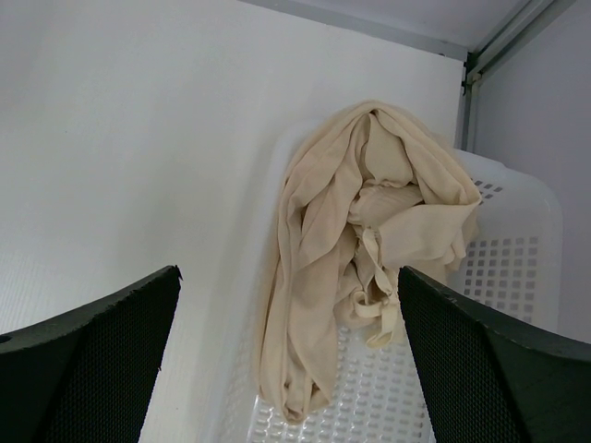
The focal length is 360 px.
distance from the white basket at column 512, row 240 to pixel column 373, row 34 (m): 0.30
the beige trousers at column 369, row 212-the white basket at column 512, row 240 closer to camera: beige trousers
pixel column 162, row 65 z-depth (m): 0.41
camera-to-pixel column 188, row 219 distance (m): 0.38
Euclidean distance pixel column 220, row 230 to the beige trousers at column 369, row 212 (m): 0.17
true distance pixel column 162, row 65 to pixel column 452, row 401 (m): 0.43
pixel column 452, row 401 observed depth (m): 0.10
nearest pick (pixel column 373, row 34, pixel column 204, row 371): pixel column 204, row 371
